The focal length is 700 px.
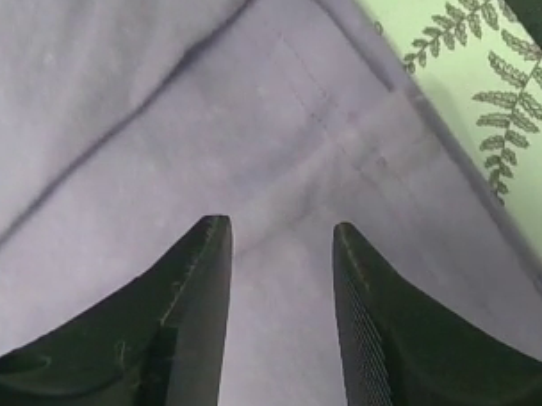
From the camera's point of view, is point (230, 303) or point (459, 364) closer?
point (459, 364)

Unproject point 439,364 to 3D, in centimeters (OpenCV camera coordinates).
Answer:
(1.8, 1.7, 7.5)

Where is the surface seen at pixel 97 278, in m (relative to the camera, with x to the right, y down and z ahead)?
(-0.052, 0.022, 0.212)

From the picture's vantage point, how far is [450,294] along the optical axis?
0.180 meters

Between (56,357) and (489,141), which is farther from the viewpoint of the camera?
(489,141)

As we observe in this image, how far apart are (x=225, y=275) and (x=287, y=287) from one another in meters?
0.056

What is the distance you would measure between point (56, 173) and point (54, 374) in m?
0.150

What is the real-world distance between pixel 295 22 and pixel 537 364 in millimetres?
125

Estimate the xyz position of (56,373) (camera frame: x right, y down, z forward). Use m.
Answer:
(-0.021, 0.017, 0.071)

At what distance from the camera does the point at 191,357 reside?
0.308 feet

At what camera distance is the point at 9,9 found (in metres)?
0.209

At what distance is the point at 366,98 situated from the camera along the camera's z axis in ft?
0.589

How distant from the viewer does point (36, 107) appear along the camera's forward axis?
0.210 m

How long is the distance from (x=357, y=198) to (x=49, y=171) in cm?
9.4

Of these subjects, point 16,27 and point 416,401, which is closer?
point 416,401

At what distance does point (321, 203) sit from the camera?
0.187 meters

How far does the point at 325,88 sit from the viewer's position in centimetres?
18.3

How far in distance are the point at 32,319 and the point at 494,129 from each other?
149 mm

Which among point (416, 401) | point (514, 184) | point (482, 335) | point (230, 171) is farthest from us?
point (230, 171)

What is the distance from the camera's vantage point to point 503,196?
0.173m

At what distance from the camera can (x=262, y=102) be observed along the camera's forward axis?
189mm

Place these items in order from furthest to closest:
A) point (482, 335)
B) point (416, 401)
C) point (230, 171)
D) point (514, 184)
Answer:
1. point (230, 171)
2. point (514, 184)
3. point (482, 335)
4. point (416, 401)

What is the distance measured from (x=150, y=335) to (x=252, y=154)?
0.362 ft
